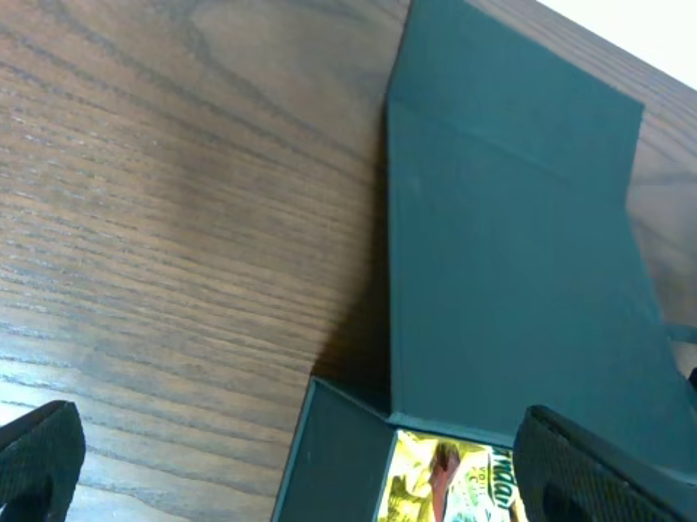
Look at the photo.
Q1. How far do the fingertips need to slide left or right to match up with the lid @ (529, 318) in inches?
A1. right by 4.7 inches

Q2. How far forward of the tool tip is the lid @ (529, 318), along the tool axis in inches?
A2. 5.1 inches

